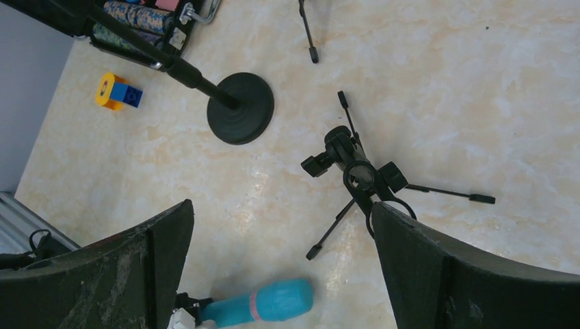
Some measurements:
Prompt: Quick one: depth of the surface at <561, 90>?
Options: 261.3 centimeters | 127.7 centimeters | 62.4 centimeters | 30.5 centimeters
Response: 30.5 centimeters

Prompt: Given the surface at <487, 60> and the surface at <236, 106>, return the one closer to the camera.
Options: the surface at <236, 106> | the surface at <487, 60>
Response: the surface at <487, 60>

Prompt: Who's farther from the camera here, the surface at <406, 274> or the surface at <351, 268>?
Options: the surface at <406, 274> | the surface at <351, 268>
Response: the surface at <351, 268>

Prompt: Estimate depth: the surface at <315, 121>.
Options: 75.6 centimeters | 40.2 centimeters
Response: 40.2 centimeters

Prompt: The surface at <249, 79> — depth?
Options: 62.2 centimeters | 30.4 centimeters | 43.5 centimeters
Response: 43.5 centimeters

